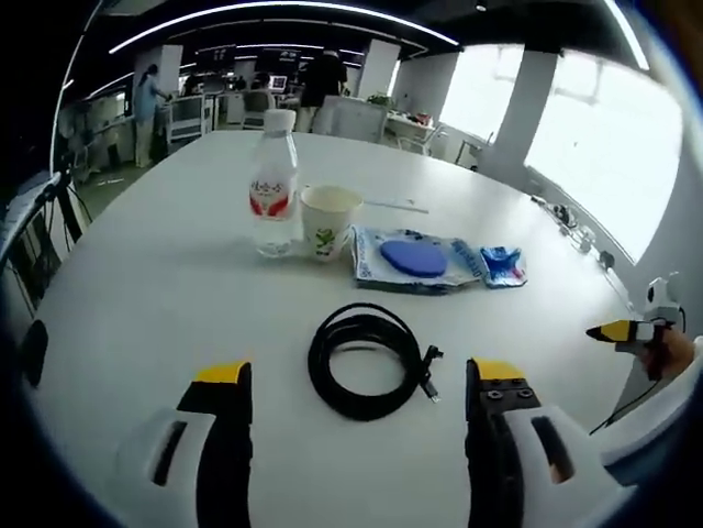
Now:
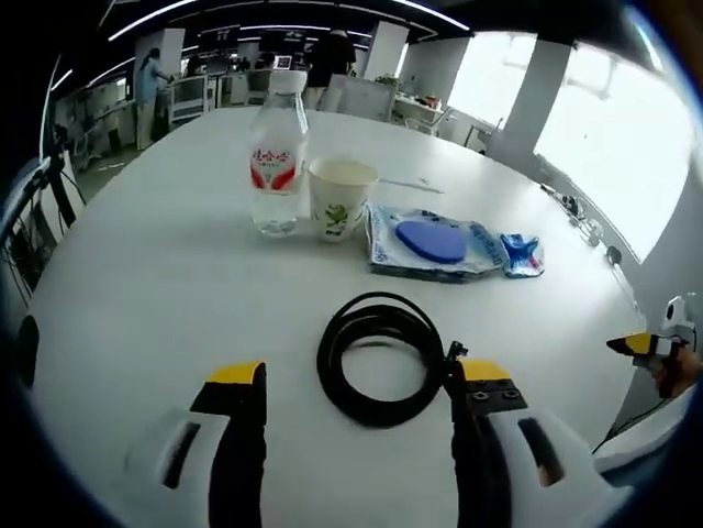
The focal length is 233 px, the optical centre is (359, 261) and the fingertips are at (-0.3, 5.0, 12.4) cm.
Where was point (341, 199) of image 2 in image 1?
[329, 224]
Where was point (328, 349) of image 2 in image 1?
[317, 353]
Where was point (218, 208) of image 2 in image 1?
[219, 230]
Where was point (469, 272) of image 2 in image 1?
[449, 284]
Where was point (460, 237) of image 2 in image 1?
[442, 253]
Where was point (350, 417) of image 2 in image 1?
[338, 411]
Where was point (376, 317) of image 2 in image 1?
[360, 325]
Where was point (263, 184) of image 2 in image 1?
[260, 211]
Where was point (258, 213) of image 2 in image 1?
[257, 237]
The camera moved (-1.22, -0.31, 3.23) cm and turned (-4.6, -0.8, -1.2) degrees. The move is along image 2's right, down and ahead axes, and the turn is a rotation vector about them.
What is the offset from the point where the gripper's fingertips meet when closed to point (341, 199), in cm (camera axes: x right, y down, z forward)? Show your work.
In image 1: (329, 224)
Lens distortion: small
Without the rotation = (329, 224) rotated by (4.6, 0.8, 1.2) degrees = (333, 204)
Shift in x = 333 - 341 = -8 px, too small to triangulate
Estimated depth: about 21.5 cm
Right of the camera: about -1.8 cm
Down from the camera: about -5.9 cm
Offset = (right, down, depth) - fingertips = (-1.8, -5.9, 21.5) - (-0.3, 5.0, 12.4) = (-1.5, -10.9, 9.1) cm
Between the fingers? no
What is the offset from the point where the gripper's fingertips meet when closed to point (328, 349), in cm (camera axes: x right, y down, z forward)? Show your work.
In image 1: (317, 353)
Lens distortion: small
Without the rotation = (317, 353) rotated by (4.6, 0.8, 1.2) degrees = (320, 331)
Shift in y = 331 - 349 = -18 px
Pixels from centre = 331 - 261 = 70 px
Depth = (focal length * move down - pixels from centre * move ahead) / shift = (233 * (-0.31) - 70 * 3.23) / (-18) = (-72.23 - 226.1) / (-18) = -298.33 / (-18) = 16.6 cm
Right of the camera: about -2.4 cm
Down from the camera: about 6.7 cm
Offset = (right, down, depth) - fingertips = (-2.4, 6.7, 16.6) - (-0.3, 5.0, 12.4) = (-2.1, 1.7, 4.2) cm
Between the fingers? no
